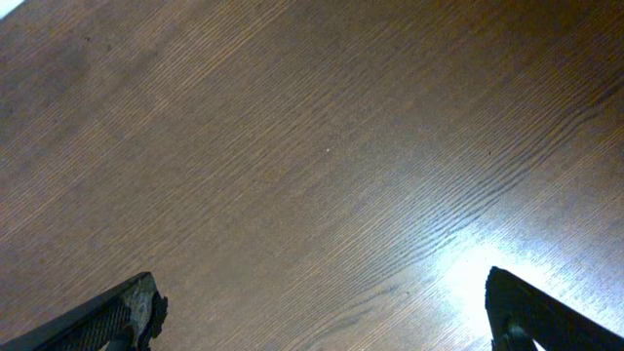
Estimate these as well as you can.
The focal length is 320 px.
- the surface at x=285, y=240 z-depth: 30.2 cm.
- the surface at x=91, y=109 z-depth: 28.5 cm.
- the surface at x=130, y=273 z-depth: 29.4 cm.
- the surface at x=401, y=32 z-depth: 30.1 cm.
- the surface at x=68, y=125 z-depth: 28.4 cm.
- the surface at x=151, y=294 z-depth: 8.6 cm.
